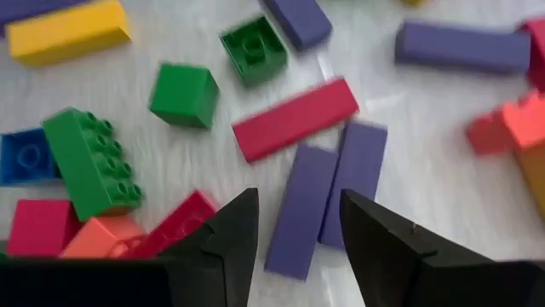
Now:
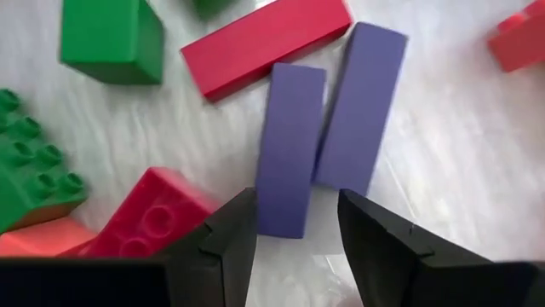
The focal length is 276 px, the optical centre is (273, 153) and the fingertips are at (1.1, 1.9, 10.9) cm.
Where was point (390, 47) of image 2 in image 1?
[375, 138]
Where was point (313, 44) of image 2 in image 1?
[327, 120]
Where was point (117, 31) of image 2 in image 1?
[189, 94]
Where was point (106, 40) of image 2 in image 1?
[180, 99]
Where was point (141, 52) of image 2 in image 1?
[201, 109]
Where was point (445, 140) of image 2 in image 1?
[424, 205]
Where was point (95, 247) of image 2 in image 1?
[146, 241]
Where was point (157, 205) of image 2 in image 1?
[195, 217]
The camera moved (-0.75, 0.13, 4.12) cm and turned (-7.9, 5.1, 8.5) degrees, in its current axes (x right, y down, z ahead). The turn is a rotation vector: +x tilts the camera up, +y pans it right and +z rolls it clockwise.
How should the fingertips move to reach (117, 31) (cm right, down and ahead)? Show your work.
Match in image 1: (189, 94)
Lens distortion: small
Corrected for the turn = (189, 94) rotated by (7.9, -5.1, -8.5) degrees = (146, 66)
Disparity in y = 66 - 31 = 35 px
Pixels from centre = 66 - 153 = -87 px
Depth = (focal length × move down - pixels from centre × move ahead) / disparity = (276 × 0.13 - (-87) × 4.12) / 35 = (35.88 - (-358.44)) / 35 = 394.32 / 35 = 11.3 cm
Right of the camera = (x - centre x) × depth / focal length = (117 - 273) × 11.3 / 276 = -6.4 cm
Down from the camera = (y - centre y) × depth / focal length = (31 - 153) × 11.3 / 276 = -5.0 cm
Offset = (right, down, depth) - fingertips = (-6.4, -5.0, 11.3) - (1.1, 1.9, 10.9) = (-7.5, -6.9, 0.4) cm
Is that point where the fingertips would close? no
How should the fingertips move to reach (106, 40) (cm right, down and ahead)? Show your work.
Match in image 1: (180, 99)
Lens distortion: small
Corrected for the turn = (180, 99) rotated by (7.9, -5.1, -8.5) degrees = (137, 73)
Disparity in y = 73 - 40 = 33 px
Pixels from centre = 73 - 153 = -80 px
Depth = (focal length × move down - pixels from centre × move ahead) / disparity = (276 × 0.13 - (-80) × 4.12) / 33 = (35.88 - (-329.6)) / 33 = 365.48 / 33 = 11.1 cm
Right of the camera = (x - centre x) × depth / focal length = (106 - 273) × 11.1 / 276 = -6.7 cm
Down from the camera = (y - centre y) × depth / focal length = (40 - 153) × 11.1 / 276 = -4.5 cm
Offset = (right, down, depth) - fingertips = (-6.7, -4.5, 11.1) - (1.1, 1.9, 10.9) = (-7.8, -6.4, 0.2) cm
Is that point where the fingertips would close? no
